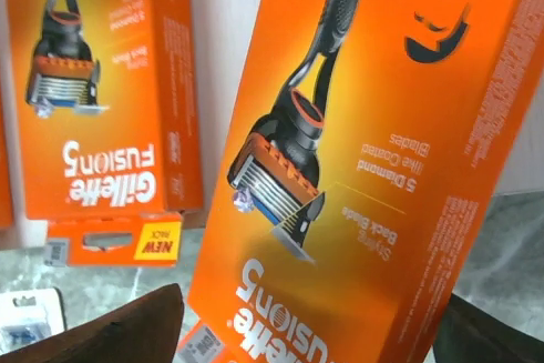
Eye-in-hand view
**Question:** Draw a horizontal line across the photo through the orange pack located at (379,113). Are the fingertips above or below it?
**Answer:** below

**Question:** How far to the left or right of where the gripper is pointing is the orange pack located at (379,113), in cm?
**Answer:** 2.2 right

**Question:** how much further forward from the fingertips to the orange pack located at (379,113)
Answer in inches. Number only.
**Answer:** 0.8

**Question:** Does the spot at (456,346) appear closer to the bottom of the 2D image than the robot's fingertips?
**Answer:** yes

